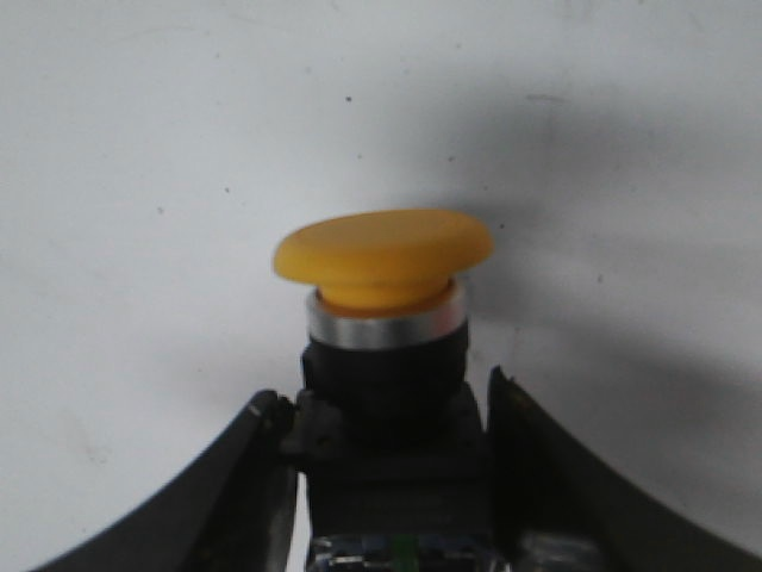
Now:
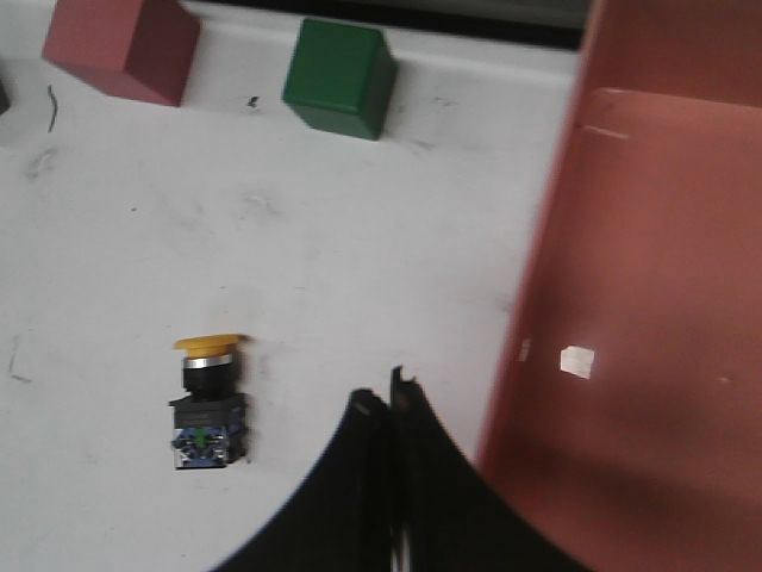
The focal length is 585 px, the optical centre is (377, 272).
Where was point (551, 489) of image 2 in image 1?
out of view
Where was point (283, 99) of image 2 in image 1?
out of view
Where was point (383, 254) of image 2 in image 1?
out of view
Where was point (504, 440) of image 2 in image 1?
out of view
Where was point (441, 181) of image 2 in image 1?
out of view
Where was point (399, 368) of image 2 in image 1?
out of view
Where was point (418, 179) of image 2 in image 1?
out of view
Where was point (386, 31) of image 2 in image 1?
out of view
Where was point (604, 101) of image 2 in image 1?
out of view
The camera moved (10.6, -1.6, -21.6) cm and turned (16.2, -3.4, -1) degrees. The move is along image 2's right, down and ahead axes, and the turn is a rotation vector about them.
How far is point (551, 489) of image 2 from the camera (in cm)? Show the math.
Same point in image 1: out of view, so can't triangulate
Depth: about 32.5 cm
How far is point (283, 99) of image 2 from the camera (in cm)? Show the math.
Same point in image 1: out of view, so can't triangulate
Depth: about 33.6 cm
